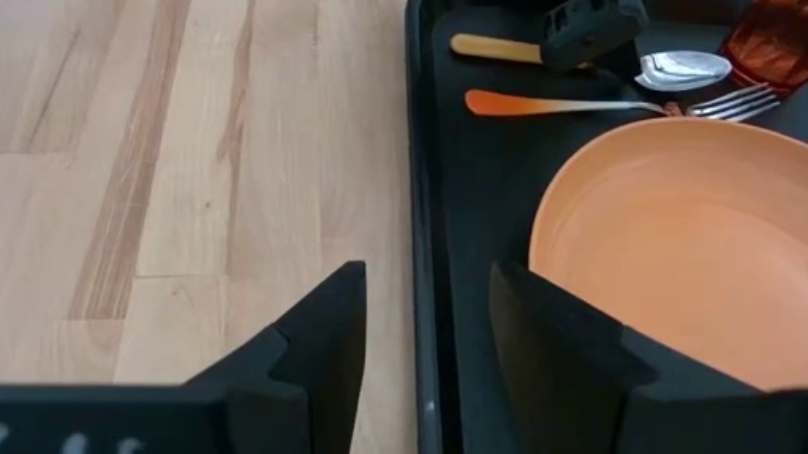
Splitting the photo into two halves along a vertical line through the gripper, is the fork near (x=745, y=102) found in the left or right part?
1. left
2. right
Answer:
2
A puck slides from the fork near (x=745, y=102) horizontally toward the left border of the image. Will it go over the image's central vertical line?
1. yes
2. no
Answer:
1
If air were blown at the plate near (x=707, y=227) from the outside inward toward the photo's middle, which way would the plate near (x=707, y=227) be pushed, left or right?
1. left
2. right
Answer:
1
